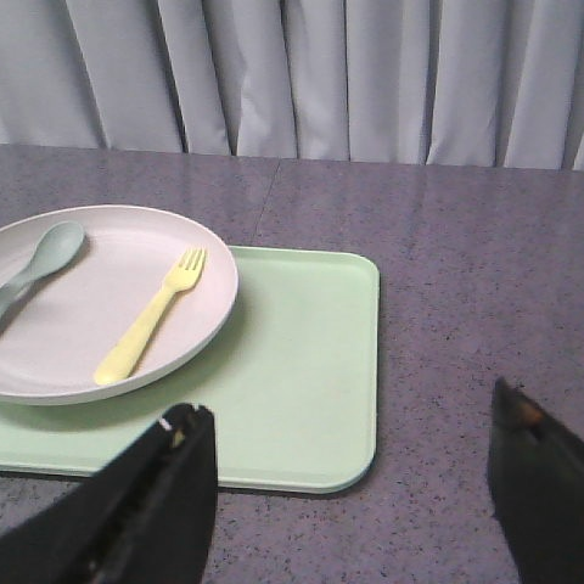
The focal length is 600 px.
the fork at <117, 365> left or right of hand	left
the fork at <117, 365> camera depth	17.4in
